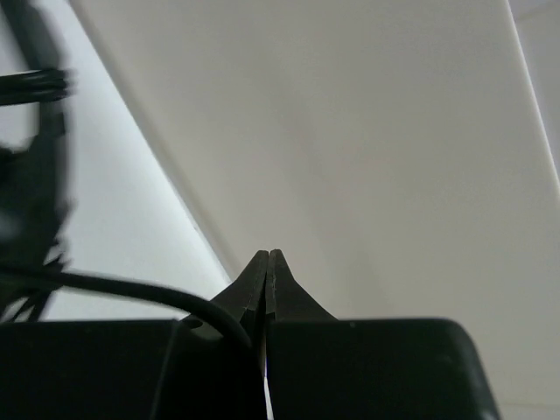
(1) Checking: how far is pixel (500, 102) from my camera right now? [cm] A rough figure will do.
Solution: Maybe 38 cm.
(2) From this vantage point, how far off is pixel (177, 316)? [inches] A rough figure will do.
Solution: Pixel (177, 316) sits about 23 in away.
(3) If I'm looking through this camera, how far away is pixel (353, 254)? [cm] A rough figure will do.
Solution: Approximately 55 cm.
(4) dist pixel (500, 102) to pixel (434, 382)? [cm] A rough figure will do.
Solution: Roughly 44 cm.
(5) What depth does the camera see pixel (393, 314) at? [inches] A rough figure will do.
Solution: Its depth is about 23 in.
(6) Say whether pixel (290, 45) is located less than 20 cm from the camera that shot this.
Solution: no
